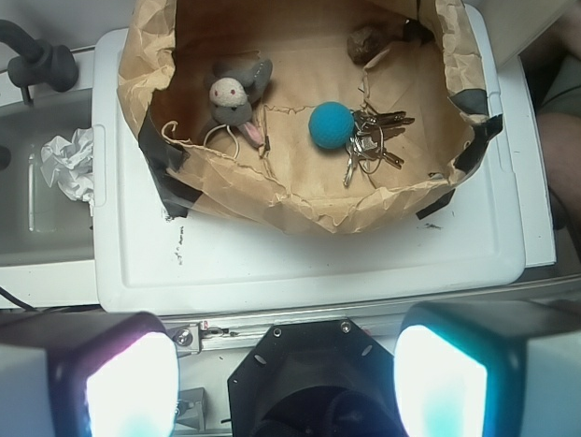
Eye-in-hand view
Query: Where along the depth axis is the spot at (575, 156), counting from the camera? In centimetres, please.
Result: approx. 30.4 cm
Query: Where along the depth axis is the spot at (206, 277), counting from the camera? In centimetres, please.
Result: approx. 28.7 cm
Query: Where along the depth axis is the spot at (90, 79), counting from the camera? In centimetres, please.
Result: approx. 32.1 cm
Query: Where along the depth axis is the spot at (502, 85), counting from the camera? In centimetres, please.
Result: approx. 31.7 cm
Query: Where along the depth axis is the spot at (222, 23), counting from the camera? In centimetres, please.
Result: approx. 28.7 cm
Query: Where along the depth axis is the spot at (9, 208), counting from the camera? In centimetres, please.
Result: approx. 32.1 cm
